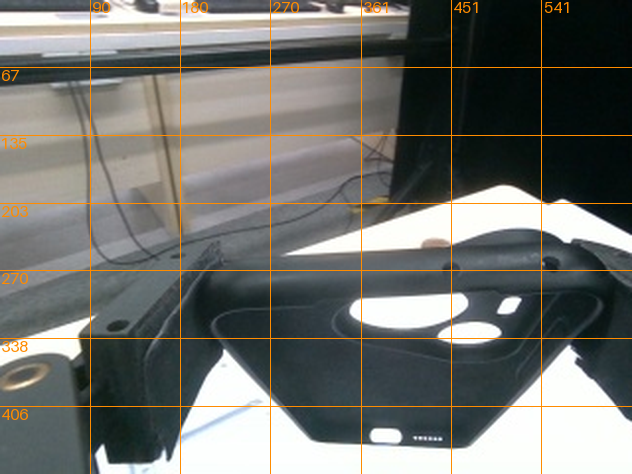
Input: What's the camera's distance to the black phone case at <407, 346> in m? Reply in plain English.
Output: The z-distance from the camera to the black phone case at <407, 346> is 0.1 metres.
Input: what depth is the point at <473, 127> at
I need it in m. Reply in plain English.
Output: From the viewpoint of this photo, the point at <473, 127> is 1.5 metres away.
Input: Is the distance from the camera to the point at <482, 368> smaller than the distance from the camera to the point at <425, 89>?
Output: Yes.
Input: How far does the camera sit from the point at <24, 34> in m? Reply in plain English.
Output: The z-distance from the camera to the point at <24, 34> is 1.1 metres.
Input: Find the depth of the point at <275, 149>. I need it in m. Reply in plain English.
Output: From the viewpoint of this photo, the point at <275, 149> is 1.7 metres away.
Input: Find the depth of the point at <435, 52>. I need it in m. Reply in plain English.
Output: The picture puts the point at <435, 52> at a depth of 1.3 metres.
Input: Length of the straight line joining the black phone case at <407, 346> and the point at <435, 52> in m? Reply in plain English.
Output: As the crow flies, the black phone case at <407, 346> to the point at <435, 52> is 1.4 metres.
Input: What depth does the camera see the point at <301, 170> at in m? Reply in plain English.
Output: The z-distance from the camera to the point at <301, 170> is 2.2 metres.
